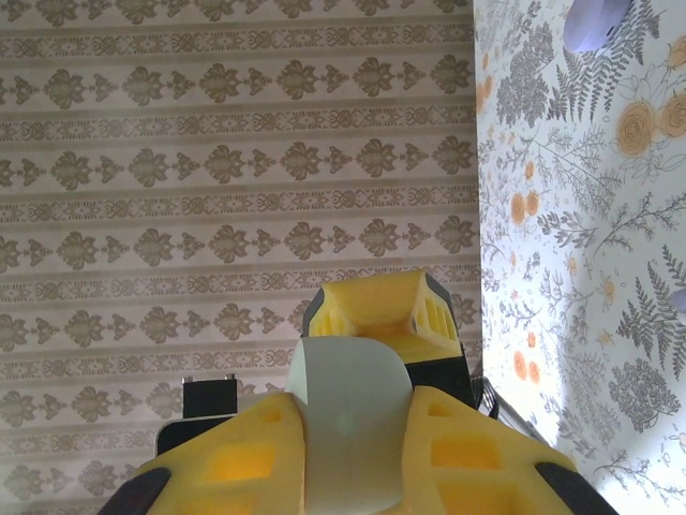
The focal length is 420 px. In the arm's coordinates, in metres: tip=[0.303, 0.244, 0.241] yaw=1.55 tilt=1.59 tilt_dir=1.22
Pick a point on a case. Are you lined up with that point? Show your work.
Case: pixel (352, 428)
Where the gripper would land if lowered straight down: right of the image
Error right in the image: about -0.011 m
Error up in the image: about -0.003 m
Image right, in the arm's axes = (cos(yaw), sin(yaw)) = (cos(1.55), sin(1.55)) = (0.021, 1.000)
Image up, in the arm's axes = (-sin(yaw), cos(yaw)) = (-1.000, 0.021)
Move = error right * image right + error up * image up = -0.011 * (0.021, 1.000) + (-0.003) * (-1.000, 0.021) = (0.003, -0.011) m
Goal = tip + move = (0.303, 0.244) + (0.003, -0.011) = (0.306, 0.233) m
Length of the move = sqrt(0.003^2 + (-0.011)^2) = 0.011 m
Lined up (within 0.02 m)? 0.011 < 0.02, so yes
